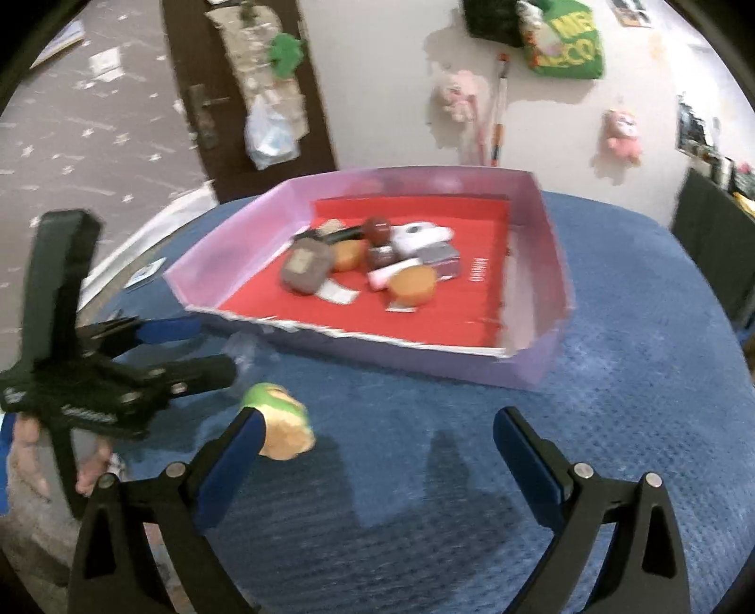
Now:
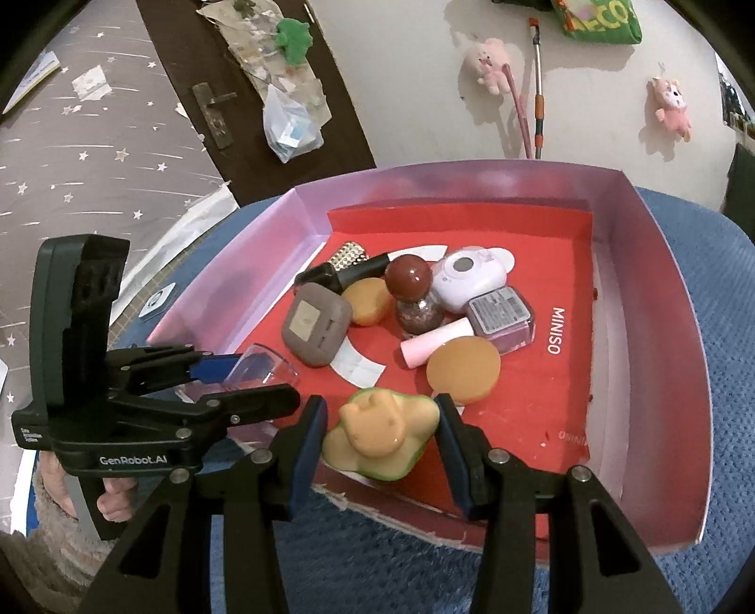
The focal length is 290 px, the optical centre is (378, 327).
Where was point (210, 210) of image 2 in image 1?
[190, 205]
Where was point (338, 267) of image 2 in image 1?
[323, 233]
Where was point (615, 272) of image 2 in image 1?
[528, 241]
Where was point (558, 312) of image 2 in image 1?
[481, 260]
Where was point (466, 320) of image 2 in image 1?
[415, 259]
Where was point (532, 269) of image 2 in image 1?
[465, 238]
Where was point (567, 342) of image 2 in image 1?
[486, 275]
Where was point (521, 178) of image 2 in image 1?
[461, 179]
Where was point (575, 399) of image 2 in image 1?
[490, 303]
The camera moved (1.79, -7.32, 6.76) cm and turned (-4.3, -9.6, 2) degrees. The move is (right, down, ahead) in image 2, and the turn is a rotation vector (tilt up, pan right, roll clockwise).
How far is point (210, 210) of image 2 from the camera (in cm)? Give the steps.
In image 1: (190, 205)
Lens distortion: too large to triangulate
Estimated depth ≈ 66.8 cm
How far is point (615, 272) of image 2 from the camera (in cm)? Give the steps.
In image 1: (528, 241)
Lens distortion: too large to triangulate
Estimated depth ≈ 15.6 cm
